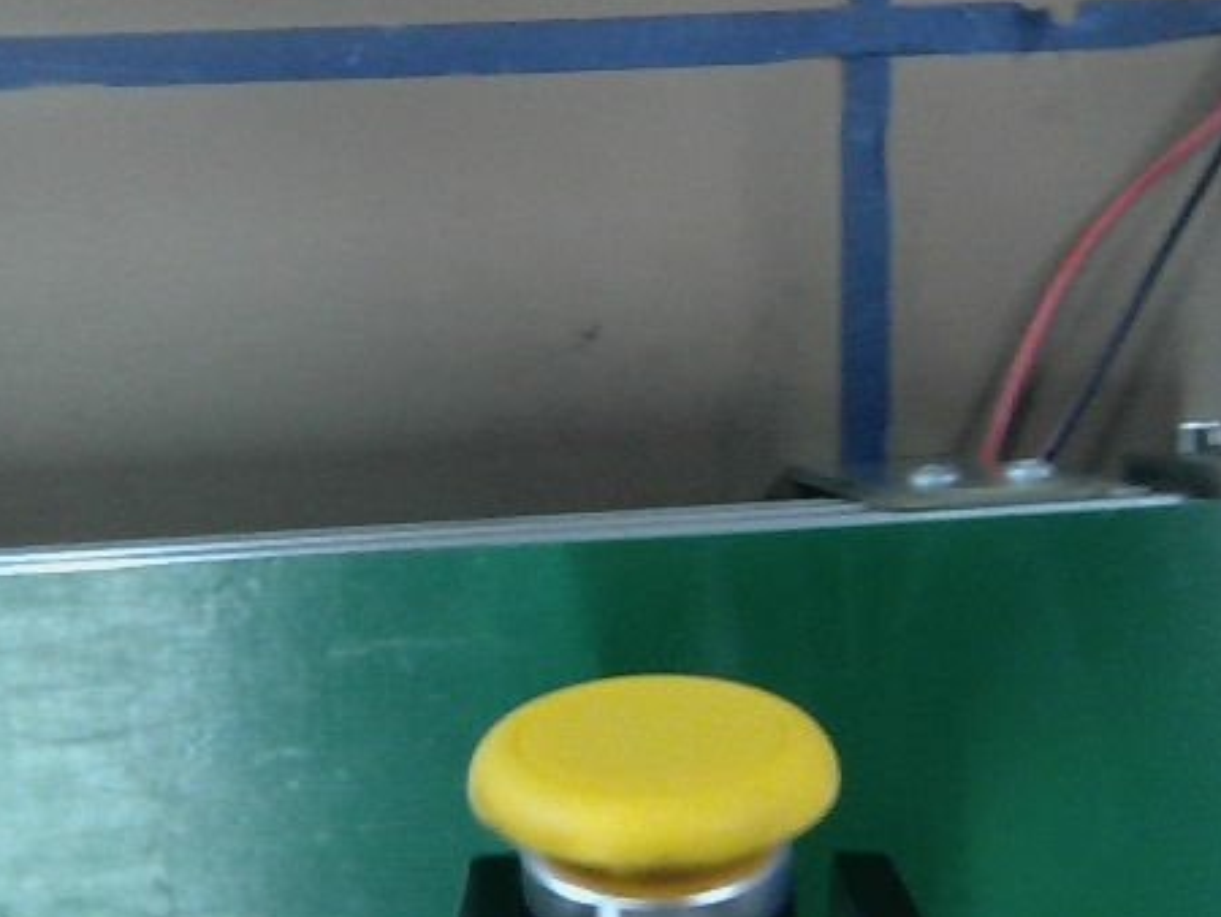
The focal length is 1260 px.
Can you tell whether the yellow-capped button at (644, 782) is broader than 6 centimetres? no
